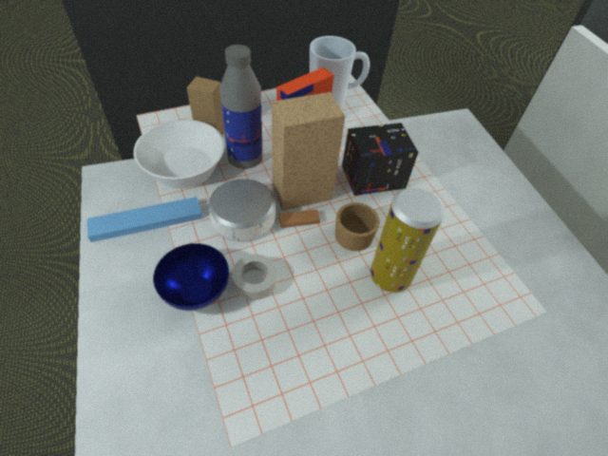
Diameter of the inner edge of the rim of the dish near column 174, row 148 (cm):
11.8
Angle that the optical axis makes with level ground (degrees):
52
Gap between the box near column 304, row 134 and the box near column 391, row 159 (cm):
3.3
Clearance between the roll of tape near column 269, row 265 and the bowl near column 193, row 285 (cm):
0.6
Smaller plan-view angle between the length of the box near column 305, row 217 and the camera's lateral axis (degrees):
11
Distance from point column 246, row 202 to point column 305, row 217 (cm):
8.1
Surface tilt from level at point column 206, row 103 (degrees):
90
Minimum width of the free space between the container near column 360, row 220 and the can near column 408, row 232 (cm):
1.9
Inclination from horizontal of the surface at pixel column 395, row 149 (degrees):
2
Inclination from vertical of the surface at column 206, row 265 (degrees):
45
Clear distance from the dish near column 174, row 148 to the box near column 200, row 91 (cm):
0.7
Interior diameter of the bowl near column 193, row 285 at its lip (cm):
8.0
